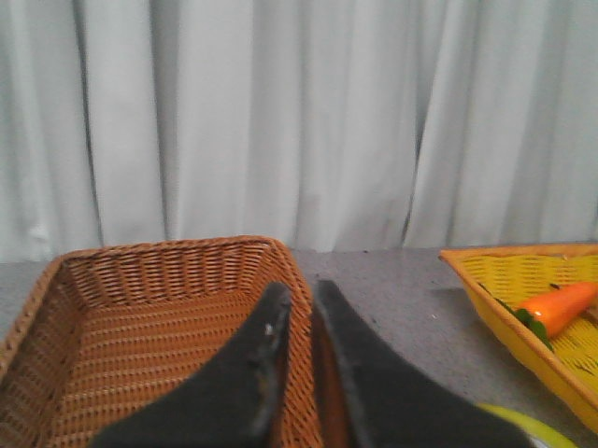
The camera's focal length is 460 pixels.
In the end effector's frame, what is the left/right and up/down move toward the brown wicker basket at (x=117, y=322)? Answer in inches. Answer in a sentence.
Move the gripper 7.0 inches to the left and 7.9 inches down.
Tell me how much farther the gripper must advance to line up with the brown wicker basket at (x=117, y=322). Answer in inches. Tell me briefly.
About 11.7 inches, forward only.
